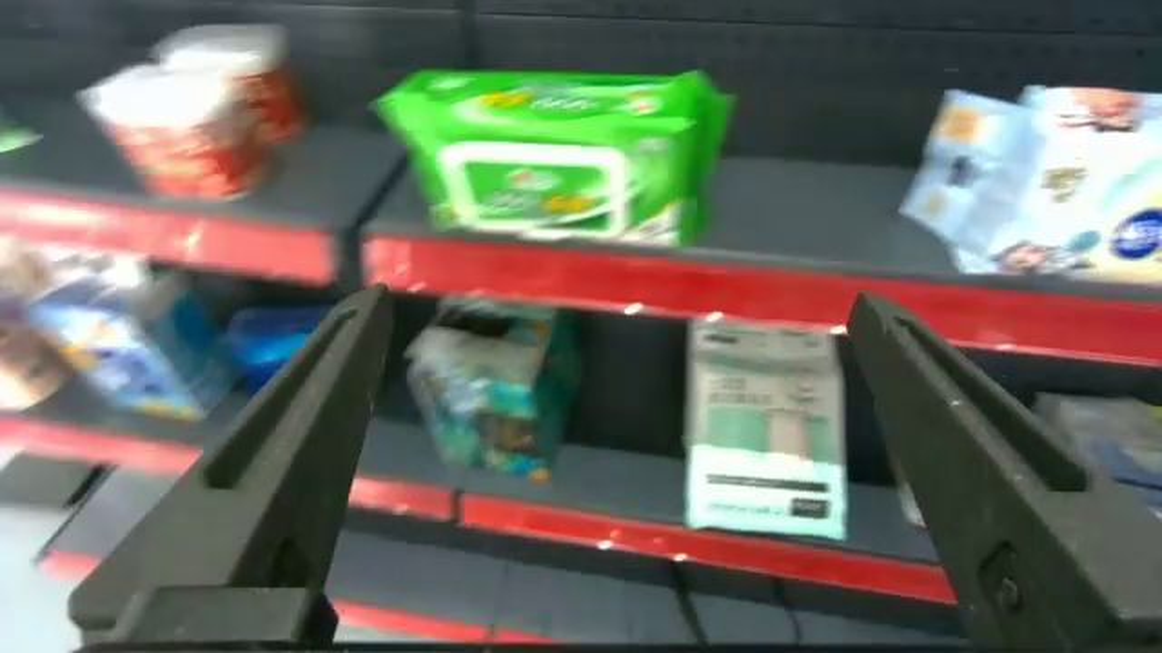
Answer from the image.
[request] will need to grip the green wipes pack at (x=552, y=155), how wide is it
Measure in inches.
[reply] Approximately 4.2in
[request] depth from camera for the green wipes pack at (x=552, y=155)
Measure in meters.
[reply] Approximately 0.358m
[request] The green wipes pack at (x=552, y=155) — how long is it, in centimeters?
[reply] Approximately 19.3cm
